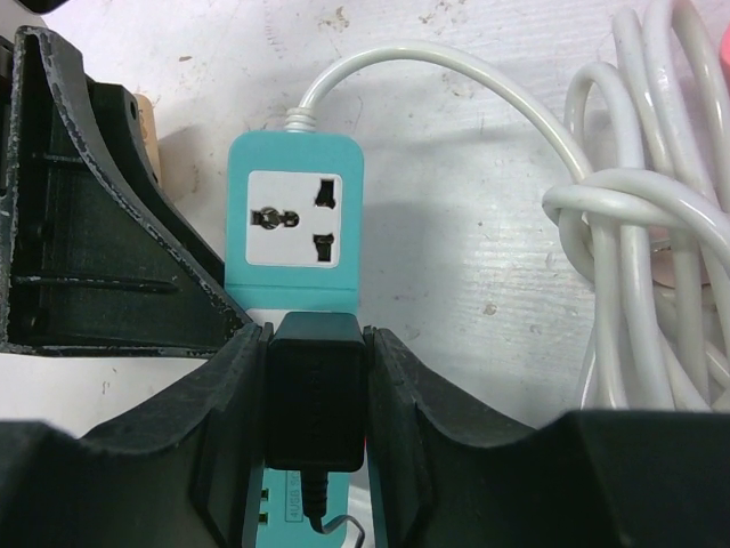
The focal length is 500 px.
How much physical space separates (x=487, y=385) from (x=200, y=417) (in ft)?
0.540

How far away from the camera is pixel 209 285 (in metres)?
0.164

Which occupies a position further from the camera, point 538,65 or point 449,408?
point 538,65

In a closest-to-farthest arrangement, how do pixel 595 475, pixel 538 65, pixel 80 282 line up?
1. pixel 595 475
2. pixel 80 282
3. pixel 538 65

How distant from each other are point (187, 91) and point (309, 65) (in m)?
0.101

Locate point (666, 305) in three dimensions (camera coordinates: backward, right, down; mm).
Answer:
(-176, 102, 11)

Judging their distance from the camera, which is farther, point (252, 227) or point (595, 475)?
point (252, 227)

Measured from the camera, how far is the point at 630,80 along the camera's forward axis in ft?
0.534

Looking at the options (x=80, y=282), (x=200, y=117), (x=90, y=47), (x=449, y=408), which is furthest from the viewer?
(x=90, y=47)

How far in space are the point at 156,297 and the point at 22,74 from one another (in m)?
0.078

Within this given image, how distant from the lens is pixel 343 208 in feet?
0.572

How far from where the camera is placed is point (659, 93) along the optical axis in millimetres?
154

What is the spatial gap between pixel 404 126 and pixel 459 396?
0.625 ft

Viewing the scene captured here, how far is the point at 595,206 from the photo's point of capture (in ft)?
0.480

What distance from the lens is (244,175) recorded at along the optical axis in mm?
172

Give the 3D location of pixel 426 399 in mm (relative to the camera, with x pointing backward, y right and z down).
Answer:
(-89, 11, 22)

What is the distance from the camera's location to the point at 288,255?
0.173 m

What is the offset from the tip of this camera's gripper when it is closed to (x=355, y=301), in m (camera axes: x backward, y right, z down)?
(-0.027, 0.011, -0.008)

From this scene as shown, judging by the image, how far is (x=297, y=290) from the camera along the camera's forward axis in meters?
0.173

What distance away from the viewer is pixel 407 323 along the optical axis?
0.239 meters

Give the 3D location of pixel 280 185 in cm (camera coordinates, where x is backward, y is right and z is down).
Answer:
(-17.2, -3.0, -3.1)

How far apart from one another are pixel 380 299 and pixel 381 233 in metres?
0.033

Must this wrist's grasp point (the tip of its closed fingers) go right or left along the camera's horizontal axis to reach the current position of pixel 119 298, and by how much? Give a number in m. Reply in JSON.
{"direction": "left", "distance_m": 0.069}

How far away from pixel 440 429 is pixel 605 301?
0.110 meters

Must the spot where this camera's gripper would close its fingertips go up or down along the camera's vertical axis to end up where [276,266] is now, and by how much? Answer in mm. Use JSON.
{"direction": "up", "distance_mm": 21}

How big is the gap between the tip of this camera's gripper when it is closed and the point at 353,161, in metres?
0.064

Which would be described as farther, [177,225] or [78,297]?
[177,225]
